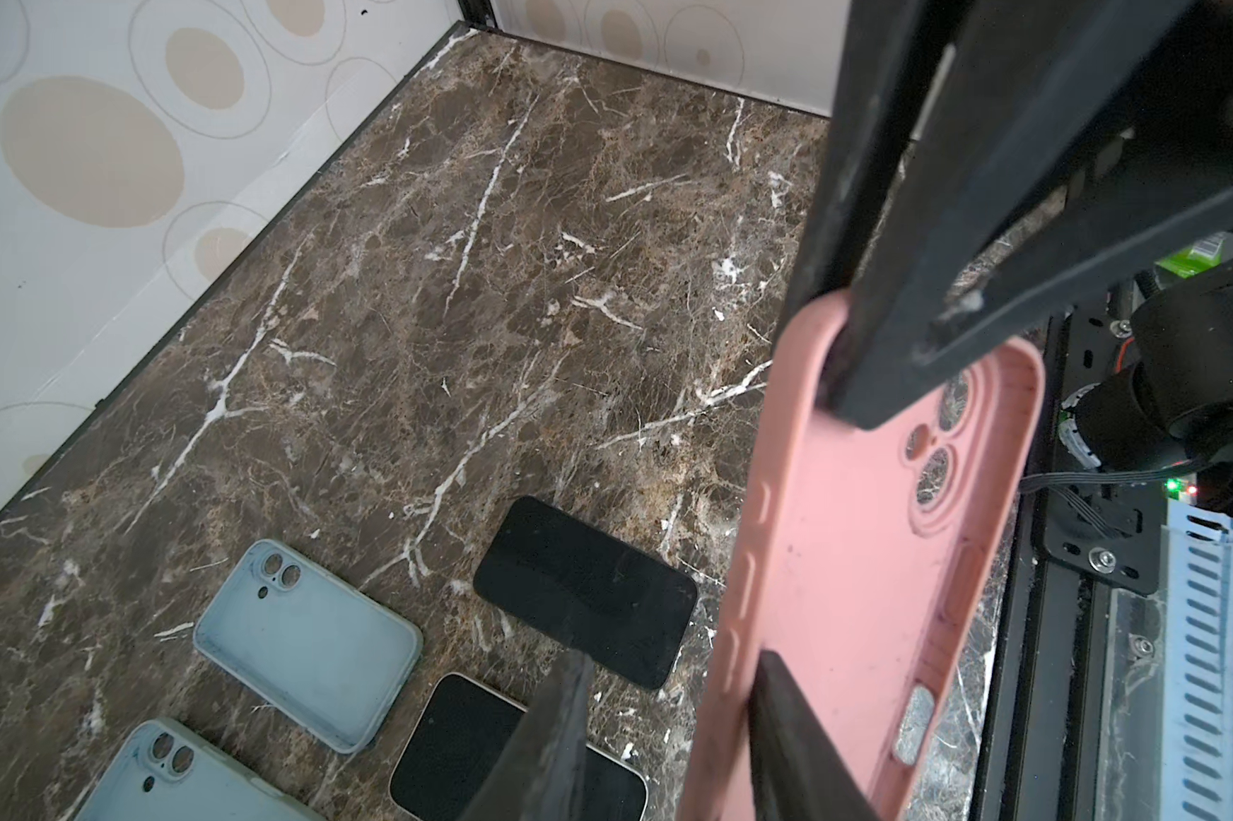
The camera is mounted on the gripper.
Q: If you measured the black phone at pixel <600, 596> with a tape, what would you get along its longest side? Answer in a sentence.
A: Lengthwise, the black phone at pixel <600, 596> comes in at around 14.5cm.
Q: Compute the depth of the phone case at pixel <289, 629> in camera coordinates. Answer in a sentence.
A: In this image, the depth of the phone case at pixel <289, 629> is roughly 32.9cm.
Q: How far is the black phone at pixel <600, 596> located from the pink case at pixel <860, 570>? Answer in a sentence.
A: Measured point to point, the black phone at pixel <600, 596> and the pink case at pixel <860, 570> are 25.1cm apart.
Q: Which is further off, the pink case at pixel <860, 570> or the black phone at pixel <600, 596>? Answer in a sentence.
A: Given the pink case at pixel <860, 570> and the black phone at pixel <600, 596>, the farther one from the lens is the black phone.
